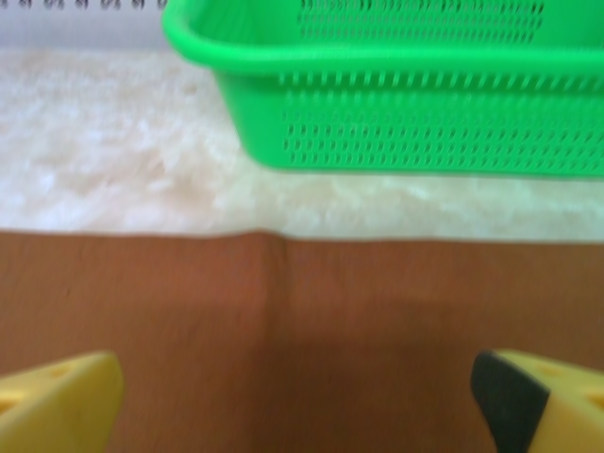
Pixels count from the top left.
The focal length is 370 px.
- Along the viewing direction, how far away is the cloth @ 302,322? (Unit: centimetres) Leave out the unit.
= 18.5
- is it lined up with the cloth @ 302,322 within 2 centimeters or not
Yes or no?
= No.
